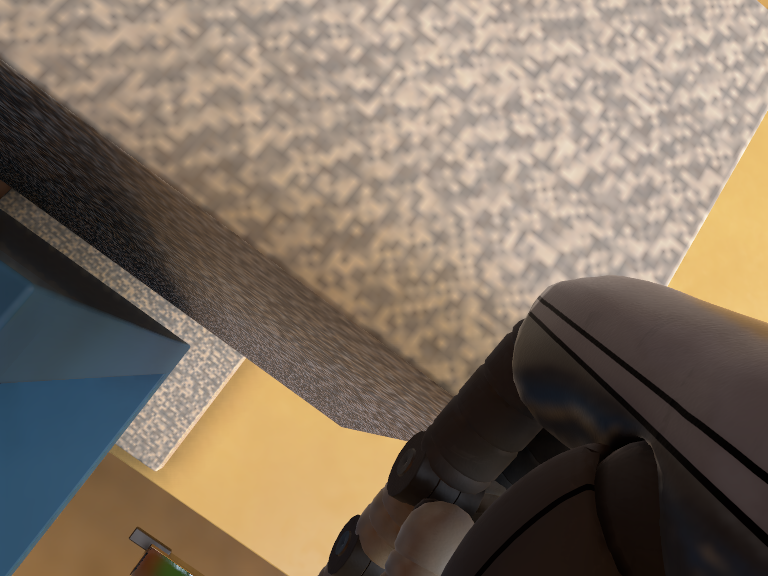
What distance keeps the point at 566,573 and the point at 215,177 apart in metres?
0.140

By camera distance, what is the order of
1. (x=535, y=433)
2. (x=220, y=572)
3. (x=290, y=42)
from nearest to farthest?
(x=535, y=433) < (x=290, y=42) < (x=220, y=572)

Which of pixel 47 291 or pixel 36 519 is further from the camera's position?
pixel 36 519

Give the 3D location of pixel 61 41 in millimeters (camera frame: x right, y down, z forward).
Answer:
(-85, -65, 175)

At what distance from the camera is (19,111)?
21.7cm

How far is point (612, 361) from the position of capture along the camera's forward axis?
8.8 centimetres

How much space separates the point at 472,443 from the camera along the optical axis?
132 mm

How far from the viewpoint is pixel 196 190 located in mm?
177

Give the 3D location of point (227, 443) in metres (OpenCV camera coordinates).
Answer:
(-0.209, 0.207, 0.889)

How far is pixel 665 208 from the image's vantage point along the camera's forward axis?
0.210 m

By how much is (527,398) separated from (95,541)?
5.562 feet

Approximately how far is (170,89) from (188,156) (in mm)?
19

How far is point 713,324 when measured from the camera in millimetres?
83

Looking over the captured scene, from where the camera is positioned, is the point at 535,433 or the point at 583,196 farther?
the point at 583,196

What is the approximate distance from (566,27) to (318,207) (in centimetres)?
10.2

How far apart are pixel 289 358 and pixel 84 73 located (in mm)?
197

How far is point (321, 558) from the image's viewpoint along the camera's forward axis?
34.99 inches

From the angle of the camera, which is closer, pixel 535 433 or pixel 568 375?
pixel 568 375

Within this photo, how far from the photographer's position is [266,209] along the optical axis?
0.181 metres

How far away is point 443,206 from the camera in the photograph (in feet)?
0.633

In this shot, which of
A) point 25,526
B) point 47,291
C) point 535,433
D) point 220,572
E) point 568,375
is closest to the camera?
point 568,375

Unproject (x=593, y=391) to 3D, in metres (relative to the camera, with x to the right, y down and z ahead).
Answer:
(0.028, 0.014, 0.089)

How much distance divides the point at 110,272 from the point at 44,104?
1.829ft
